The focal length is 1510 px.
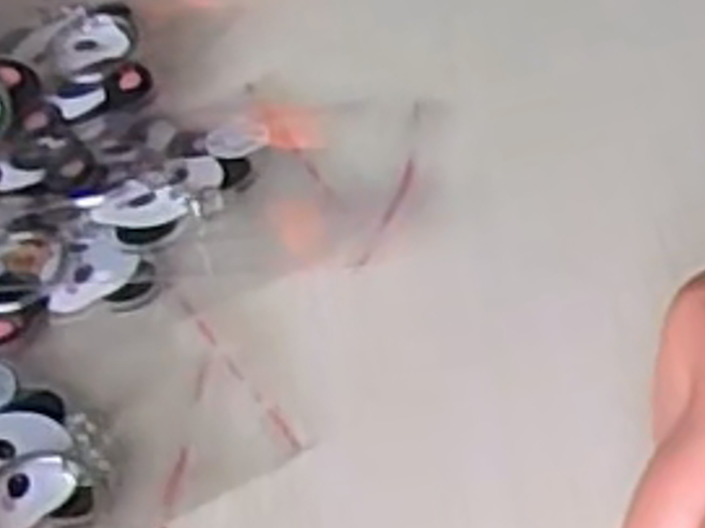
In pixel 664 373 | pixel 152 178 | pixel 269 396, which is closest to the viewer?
pixel 664 373

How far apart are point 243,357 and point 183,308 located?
0.066 feet

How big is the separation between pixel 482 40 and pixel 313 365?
10.7 centimetres

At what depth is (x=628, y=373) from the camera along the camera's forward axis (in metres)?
0.319

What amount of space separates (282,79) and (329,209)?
50 mm

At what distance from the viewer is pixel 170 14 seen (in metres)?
0.398

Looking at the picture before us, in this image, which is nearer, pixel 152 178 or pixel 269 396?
pixel 269 396

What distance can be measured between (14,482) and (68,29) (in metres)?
0.134

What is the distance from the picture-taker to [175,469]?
31.6 centimetres

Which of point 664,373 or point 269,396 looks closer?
point 664,373

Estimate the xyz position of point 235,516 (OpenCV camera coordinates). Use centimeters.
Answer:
(-2.3, 5.0, 30.5)

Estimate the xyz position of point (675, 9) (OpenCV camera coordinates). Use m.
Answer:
(0.084, -0.067, 0.388)

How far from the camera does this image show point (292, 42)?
0.395 meters

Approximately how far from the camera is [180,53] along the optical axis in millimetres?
390

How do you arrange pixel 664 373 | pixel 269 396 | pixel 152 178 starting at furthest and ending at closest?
pixel 152 178 > pixel 269 396 > pixel 664 373

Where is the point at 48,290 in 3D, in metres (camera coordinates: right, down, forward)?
(-0.067, 0.006, 0.345)

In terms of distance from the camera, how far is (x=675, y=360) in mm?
252

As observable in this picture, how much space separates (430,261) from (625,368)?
0.050 metres

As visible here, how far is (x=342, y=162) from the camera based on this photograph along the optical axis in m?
0.358

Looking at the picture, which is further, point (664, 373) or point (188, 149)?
point (188, 149)

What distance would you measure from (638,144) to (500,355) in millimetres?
72

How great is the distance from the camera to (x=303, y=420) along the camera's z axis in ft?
1.040

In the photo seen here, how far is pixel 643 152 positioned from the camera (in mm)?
359
